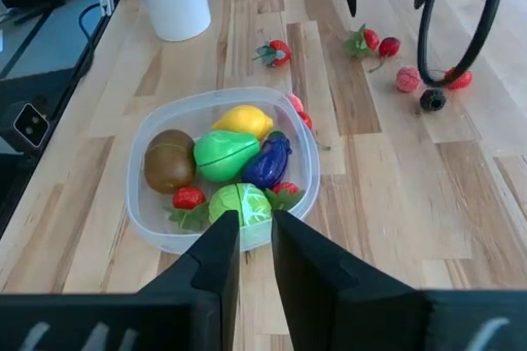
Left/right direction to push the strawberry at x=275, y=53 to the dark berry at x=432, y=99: right.
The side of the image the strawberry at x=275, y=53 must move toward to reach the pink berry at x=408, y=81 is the right.
